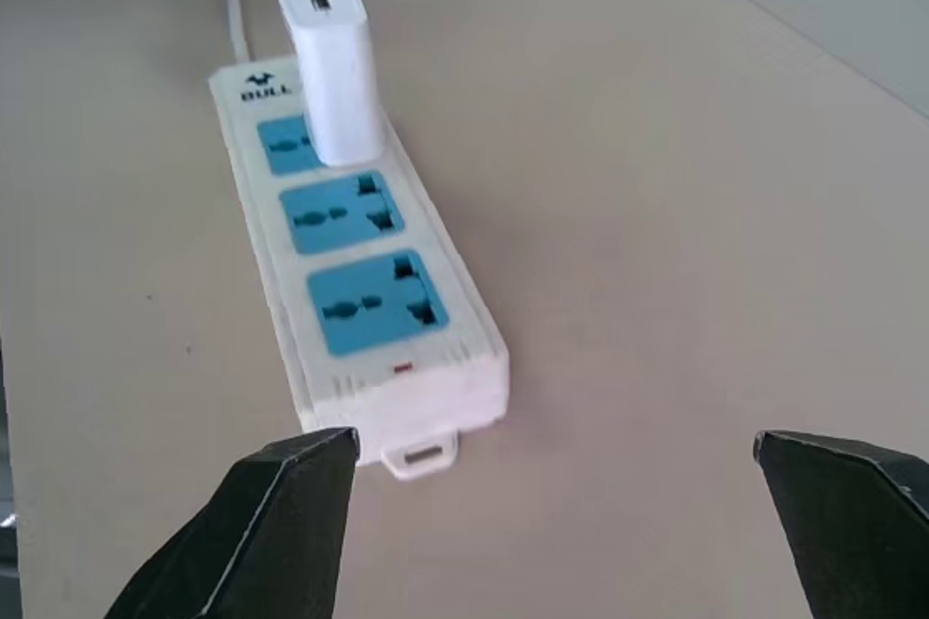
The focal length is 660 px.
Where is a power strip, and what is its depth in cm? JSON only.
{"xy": [390, 344], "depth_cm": 17.5}
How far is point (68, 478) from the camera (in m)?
0.192
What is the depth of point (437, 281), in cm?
19.2
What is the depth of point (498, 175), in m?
0.272
